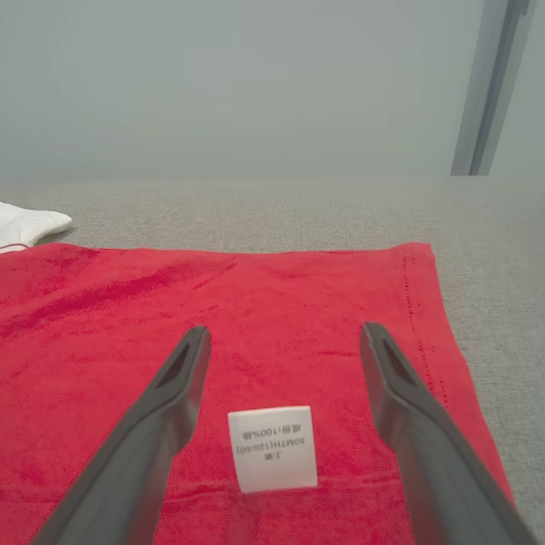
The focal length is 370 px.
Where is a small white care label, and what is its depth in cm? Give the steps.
Position in the image: (273, 449)
Edges: (232, 453), (314, 445)
Apparent size = √((314 − 232)² + (453 − 445)²) = 82 px
Real size ≈ 2.6 cm
Depth = focal length × real size ÷ apparent size = 370 × 2.6 ÷ 82 = 11.7 cm
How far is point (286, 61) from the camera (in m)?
0.56
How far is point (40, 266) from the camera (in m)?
0.22
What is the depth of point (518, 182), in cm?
31.6
